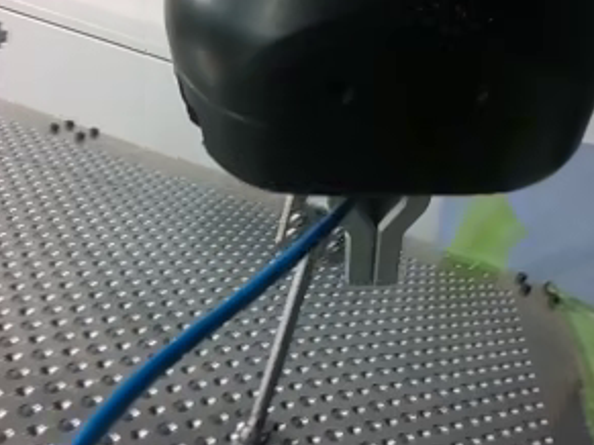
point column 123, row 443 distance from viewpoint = 28.9 cm
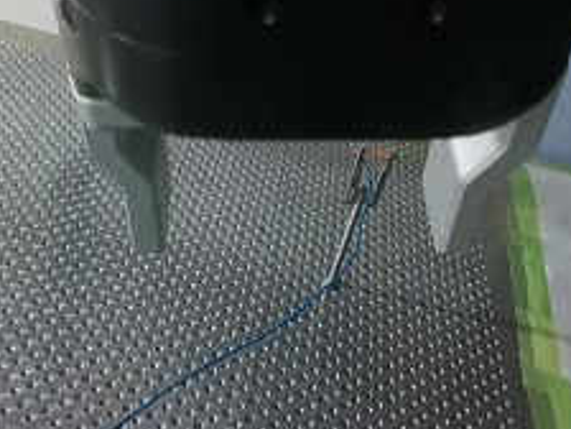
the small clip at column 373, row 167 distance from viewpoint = 101.8 cm
